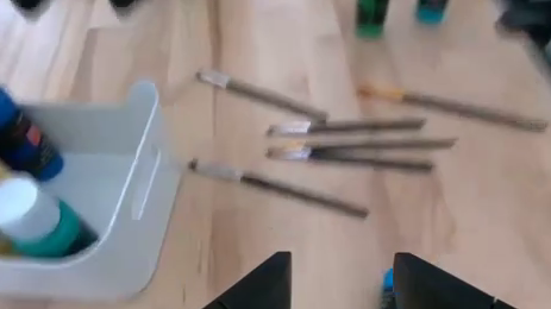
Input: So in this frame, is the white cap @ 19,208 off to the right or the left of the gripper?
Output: Left.
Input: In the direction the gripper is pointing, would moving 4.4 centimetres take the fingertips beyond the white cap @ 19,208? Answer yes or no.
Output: No.
